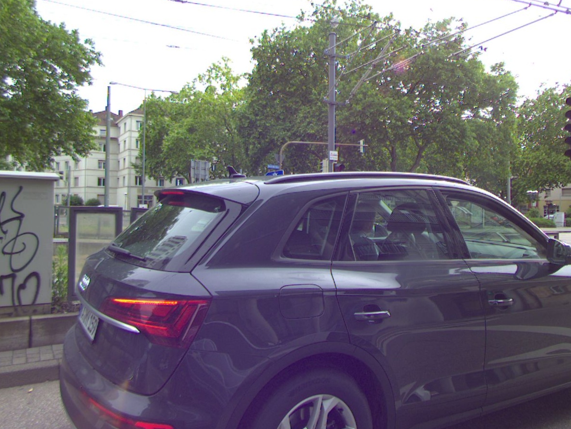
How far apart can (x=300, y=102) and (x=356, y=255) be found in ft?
149

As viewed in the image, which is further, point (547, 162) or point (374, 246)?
point (547, 162)

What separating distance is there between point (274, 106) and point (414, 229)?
44529 millimetres

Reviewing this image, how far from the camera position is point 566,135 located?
10.0 metres

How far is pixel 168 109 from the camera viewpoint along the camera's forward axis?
6376cm

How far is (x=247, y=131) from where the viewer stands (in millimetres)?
44588

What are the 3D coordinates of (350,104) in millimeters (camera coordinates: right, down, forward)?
(5195, -8385, 37256)

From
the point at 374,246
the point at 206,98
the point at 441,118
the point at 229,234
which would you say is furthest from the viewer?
the point at 206,98

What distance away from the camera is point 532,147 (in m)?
72.2

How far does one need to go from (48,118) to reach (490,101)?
3586cm

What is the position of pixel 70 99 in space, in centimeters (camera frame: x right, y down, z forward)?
(-1419, -730, 3098)

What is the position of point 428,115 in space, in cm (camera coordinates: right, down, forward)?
(1121, -746, 3663)

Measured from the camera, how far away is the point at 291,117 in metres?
52.1

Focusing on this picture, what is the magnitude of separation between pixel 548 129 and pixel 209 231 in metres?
82.3

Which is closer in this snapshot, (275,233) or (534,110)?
(275,233)

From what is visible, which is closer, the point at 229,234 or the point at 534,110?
the point at 229,234

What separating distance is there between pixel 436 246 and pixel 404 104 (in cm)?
3690

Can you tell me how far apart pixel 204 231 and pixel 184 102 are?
209ft

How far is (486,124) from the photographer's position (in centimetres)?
3943

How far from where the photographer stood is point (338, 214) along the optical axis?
238cm

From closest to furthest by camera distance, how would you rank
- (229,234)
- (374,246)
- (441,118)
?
(229,234)
(374,246)
(441,118)

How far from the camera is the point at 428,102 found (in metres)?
38.1

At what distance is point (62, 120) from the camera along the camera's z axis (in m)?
33.0
